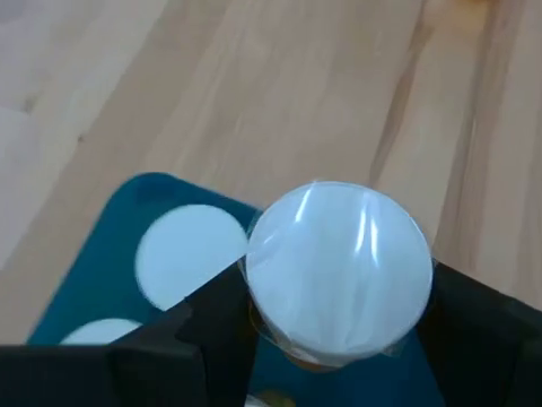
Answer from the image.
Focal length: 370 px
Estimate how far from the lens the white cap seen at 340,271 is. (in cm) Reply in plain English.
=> About 8.6 cm from the camera.
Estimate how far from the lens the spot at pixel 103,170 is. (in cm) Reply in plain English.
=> About 24.3 cm from the camera.
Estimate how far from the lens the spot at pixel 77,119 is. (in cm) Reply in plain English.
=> About 25.8 cm from the camera.
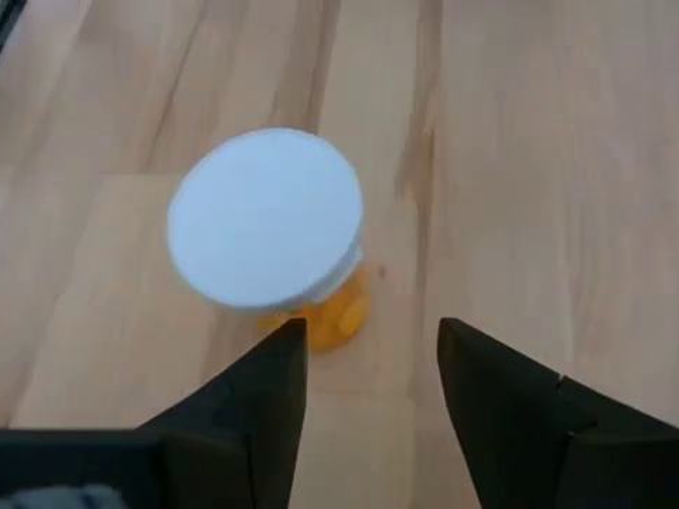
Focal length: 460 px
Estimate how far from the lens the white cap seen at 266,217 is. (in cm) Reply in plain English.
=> About 10.0 cm from the camera.
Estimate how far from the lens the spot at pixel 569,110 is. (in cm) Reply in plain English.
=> About 17.7 cm from the camera.
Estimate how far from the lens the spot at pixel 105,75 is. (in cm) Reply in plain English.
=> About 22.3 cm from the camera.
